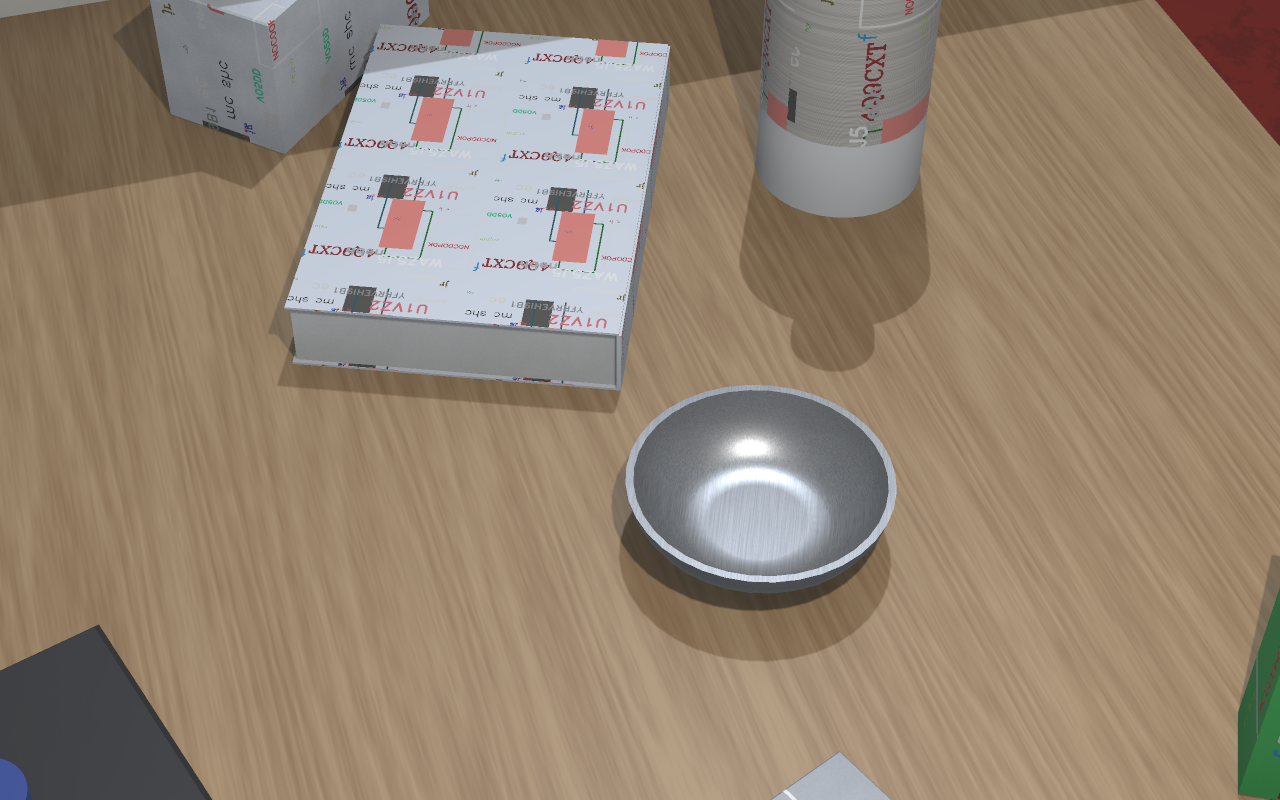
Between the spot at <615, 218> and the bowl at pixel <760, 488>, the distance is 15 cm.
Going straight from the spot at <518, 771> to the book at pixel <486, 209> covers 27 cm.
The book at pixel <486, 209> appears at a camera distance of 92 cm.
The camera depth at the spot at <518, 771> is 75 cm.
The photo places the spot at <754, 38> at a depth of 106 cm.
